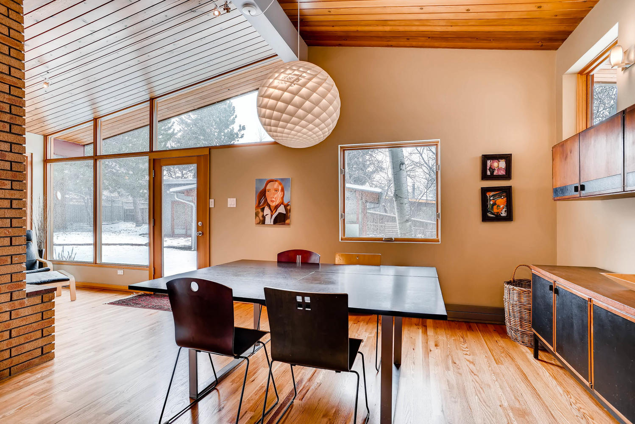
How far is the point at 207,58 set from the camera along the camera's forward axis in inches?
154

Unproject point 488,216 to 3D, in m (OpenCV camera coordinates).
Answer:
(1.86, 0.04, 3.46)

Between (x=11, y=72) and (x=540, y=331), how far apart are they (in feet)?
14.6

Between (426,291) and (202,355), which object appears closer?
(426,291)

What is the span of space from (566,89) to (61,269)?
738cm

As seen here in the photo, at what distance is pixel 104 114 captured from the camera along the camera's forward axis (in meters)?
5.00

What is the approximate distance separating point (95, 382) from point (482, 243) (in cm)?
370

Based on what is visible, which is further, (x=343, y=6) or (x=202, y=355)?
(x=343, y=6)

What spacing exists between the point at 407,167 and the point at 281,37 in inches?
77.9

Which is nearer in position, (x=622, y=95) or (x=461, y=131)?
(x=622, y=95)

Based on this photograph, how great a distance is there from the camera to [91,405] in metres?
1.92

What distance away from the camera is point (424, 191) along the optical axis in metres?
3.72

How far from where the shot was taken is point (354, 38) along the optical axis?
12.2 ft

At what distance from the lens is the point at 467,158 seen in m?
3.54

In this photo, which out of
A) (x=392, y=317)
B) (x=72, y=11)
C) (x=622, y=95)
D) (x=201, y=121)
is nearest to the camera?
(x=392, y=317)

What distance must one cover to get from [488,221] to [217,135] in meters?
3.62

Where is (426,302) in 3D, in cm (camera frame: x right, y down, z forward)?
(52, 44, 153)

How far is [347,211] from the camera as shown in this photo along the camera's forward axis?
3.96 metres

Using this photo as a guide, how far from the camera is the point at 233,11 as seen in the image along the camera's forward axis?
312 centimetres

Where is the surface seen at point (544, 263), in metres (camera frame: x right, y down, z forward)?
(2.41, 0.55, 3.38)

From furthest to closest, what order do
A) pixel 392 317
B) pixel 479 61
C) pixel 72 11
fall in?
pixel 479 61 → pixel 72 11 → pixel 392 317

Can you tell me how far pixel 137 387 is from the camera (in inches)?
84.0

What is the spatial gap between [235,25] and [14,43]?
187 centimetres
